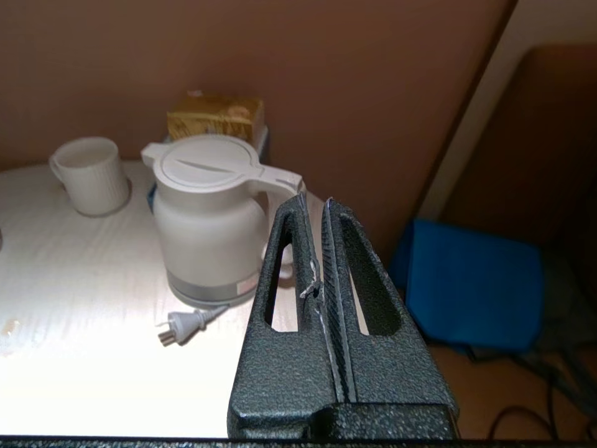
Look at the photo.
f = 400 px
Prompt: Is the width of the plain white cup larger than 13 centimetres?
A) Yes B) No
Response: B) No

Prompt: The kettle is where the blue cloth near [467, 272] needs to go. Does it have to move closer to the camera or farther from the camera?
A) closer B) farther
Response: A) closer

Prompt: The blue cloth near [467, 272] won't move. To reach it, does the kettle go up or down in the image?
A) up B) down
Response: B) down

